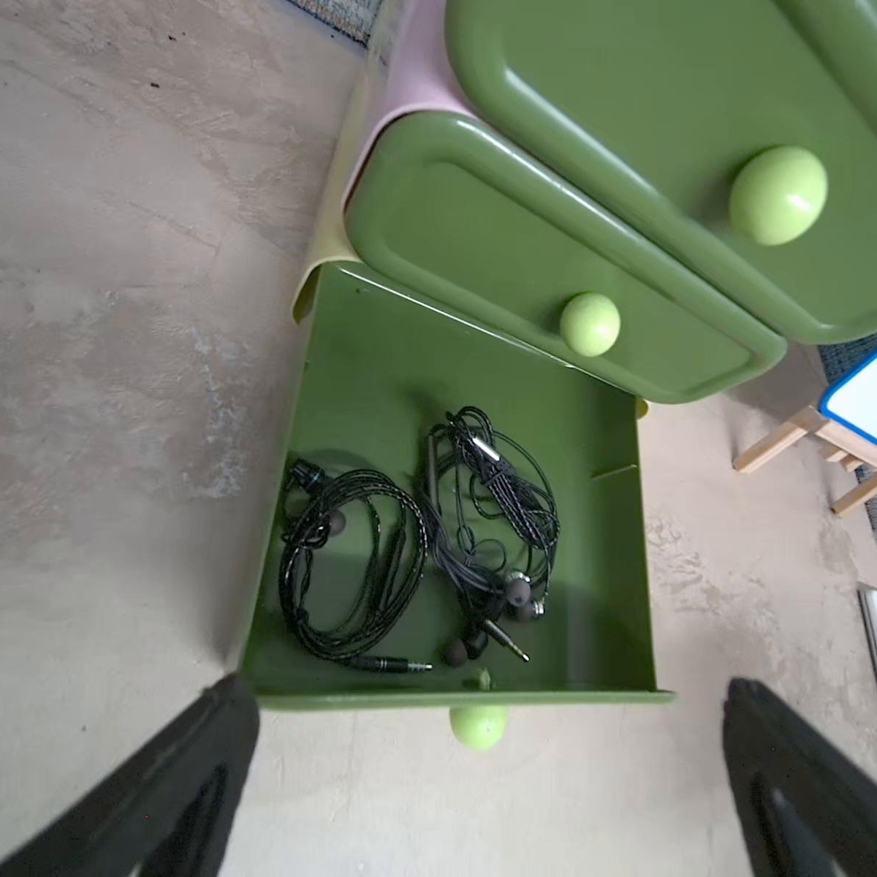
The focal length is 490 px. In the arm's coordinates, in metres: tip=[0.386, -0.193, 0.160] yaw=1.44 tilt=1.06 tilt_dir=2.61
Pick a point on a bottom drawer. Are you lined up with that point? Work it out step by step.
Bottom drawer: at (391, 364)
Spot straight below the gripper: (296, 696)
Error right in the image ≈ 0.020 m
Error up in the image ≈ 0.149 m
Image right, in the arm's axes = (cos(yaw), sin(yaw)) = (cos(1.44), sin(1.44)) = (0.130, 0.991)
Image up, in the arm's axes = (-sin(yaw), cos(yaw)) = (-0.991, 0.130)
Move = error right · image right + error up · image up = 0.020 · (0.130, 0.991) + 0.149 · (-0.991, 0.130) = (-0.145, 0.039) m
Goal = tip + move = (0.386, -0.193) + (-0.145, 0.039) = (0.241, -0.154) m
Distance to move = √((-0.145)² + 0.039²) = 0.150 m
Lined up (within 0.02 m)? 0.150 ≥ 0.02, so no
